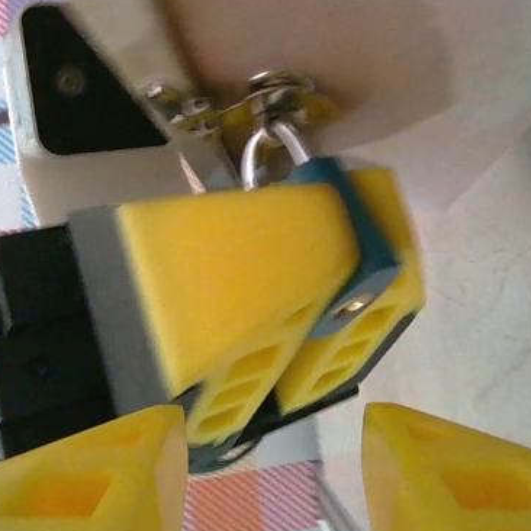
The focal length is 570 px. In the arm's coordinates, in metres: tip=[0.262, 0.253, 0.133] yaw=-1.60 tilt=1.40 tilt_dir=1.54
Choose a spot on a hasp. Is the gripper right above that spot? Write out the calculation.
Hasp: at (276, 92)
Where the gripper would land: right of the image
Gap right in the image: about -0.031 m
Gap up in the image: about 0.048 m
Image right, in the arm's axes = (cos(yaw), sin(yaw)) = (cos(-1.60), sin(-1.60)) = (-0.029, -1.000)
Image up, in the arm's axes = (-sin(yaw), cos(yaw)) = (1.000, -0.029)
Move = gap right * image right + gap up * image up = -0.031 * (-0.029, -1.000) + 0.048 * (1.000, -0.029) = (0.049, 0.030) m
New position = tip + move = (0.262, 0.253) + (0.049, 0.030) = (0.311, 0.283) m
Length of the move = sqrt(0.049^2 + 0.030^2) = 0.057 m
Lined up (within 0.02 m)? 0.057 >= 0.02, so no
